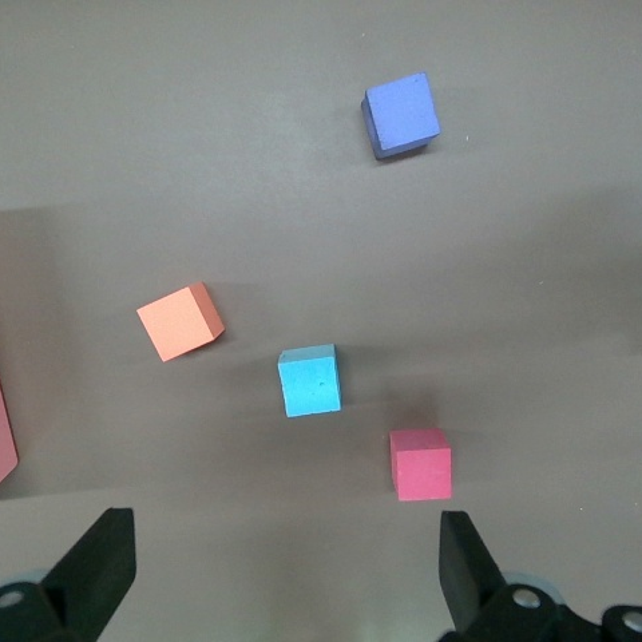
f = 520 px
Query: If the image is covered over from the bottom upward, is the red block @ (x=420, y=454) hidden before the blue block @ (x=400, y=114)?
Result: Yes.
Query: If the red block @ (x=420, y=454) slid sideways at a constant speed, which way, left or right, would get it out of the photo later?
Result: Left.
